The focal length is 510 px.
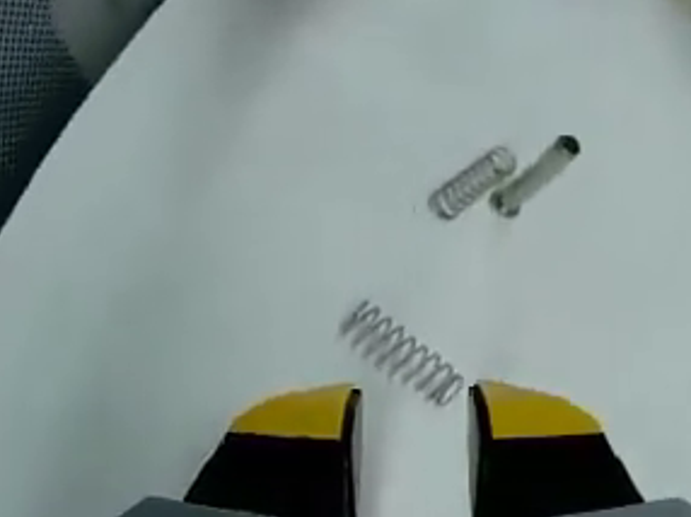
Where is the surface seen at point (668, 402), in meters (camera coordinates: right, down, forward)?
(0.169, 0.086, 0.231)

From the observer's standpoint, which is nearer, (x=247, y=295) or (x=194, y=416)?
(x=194, y=416)

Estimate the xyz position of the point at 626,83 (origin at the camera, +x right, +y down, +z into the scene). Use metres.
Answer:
(0.220, -0.131, 0.339)

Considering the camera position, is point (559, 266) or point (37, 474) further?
point (559, 266)

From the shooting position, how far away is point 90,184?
0.19m

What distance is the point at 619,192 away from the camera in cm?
28.3

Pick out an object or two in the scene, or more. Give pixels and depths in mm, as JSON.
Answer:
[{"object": "spring", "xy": [402, 351], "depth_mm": 204}]

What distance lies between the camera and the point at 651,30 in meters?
0.40

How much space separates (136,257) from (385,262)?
103mm

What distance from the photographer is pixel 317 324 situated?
7.82 inches

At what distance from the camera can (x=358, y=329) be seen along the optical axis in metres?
0.20

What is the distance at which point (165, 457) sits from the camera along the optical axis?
0.534 ft

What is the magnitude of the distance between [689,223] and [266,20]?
0.997 feet

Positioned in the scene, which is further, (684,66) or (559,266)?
(684,66)

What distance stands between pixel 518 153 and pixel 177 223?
0.18 meters

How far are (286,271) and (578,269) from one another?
151mm

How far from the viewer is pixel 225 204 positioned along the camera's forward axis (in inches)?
8.14

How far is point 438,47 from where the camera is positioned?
0.28 m
